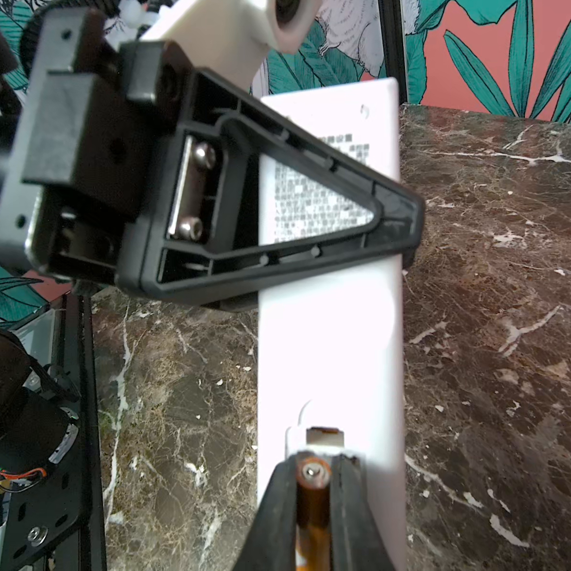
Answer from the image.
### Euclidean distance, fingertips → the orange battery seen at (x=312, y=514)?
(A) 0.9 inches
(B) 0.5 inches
B

